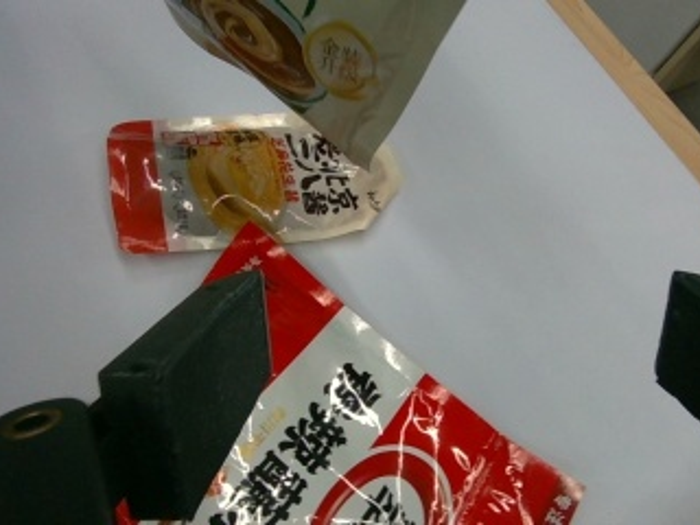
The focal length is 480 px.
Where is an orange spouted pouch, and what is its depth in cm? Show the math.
Pixel: (208, 173)
Edge pixels: (111, 188), (400, 173)
Apparent size = √((400 − 111)² + (188 − 173)²) = 289 px
True size ≈ 15.9 cm
Distance from the camera = focal length × true size ÷ apparent size = 480 × 15.9 ÷ 289 = 26.4 cm
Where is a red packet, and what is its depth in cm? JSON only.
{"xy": [366, 449], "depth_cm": 23.4}
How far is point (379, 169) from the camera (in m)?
0.305
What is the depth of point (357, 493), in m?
0.223
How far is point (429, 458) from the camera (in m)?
0.241
